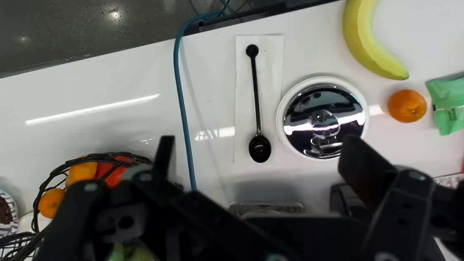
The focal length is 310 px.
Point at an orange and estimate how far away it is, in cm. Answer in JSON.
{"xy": [407, 106], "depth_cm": 46.6}
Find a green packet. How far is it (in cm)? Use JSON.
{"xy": [449, 106], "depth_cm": 47.3}
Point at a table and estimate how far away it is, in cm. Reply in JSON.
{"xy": [122, 68], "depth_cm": 57.9}
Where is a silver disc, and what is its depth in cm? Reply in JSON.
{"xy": [323, 118], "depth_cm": 50.5}
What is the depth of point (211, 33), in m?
0.53
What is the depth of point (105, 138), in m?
0.62
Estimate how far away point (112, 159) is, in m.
0.51
